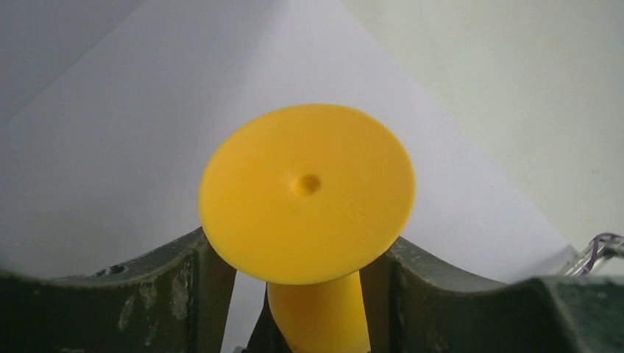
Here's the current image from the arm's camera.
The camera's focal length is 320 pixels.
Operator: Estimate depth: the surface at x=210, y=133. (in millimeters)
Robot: 650
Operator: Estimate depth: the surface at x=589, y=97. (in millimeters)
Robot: 792
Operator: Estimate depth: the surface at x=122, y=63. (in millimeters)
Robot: 650
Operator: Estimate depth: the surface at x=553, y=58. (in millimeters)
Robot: 788
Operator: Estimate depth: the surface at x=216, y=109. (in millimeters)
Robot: 652
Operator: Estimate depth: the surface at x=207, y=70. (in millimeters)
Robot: 653
